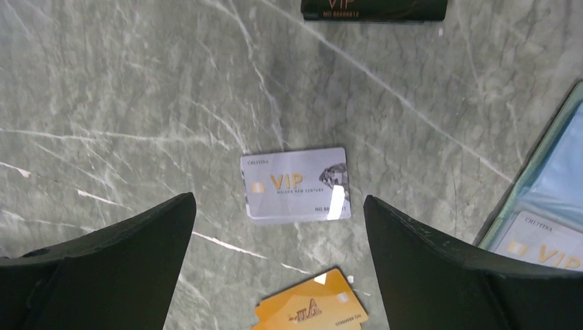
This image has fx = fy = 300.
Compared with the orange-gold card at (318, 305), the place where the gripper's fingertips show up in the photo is higher.
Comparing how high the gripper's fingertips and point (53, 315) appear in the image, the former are higher.
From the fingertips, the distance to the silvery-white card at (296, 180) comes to 9 cm.
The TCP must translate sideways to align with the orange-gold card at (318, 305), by 3 cm right.
